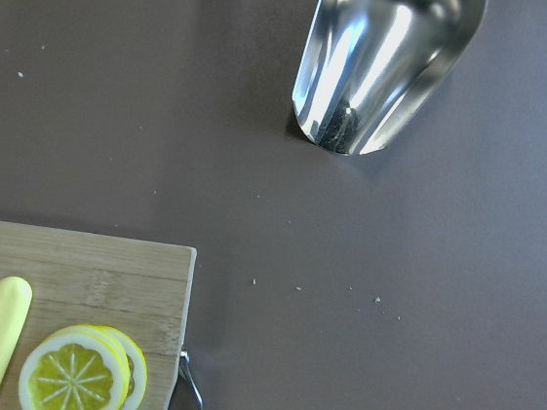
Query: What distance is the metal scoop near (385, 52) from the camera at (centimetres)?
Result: Approximately 29.1 centimetres.
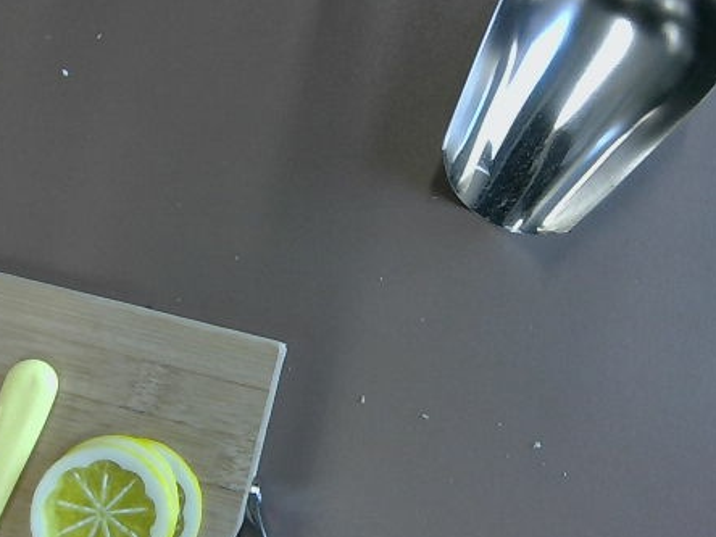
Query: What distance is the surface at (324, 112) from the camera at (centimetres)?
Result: Approximately 34.6 centimetres.
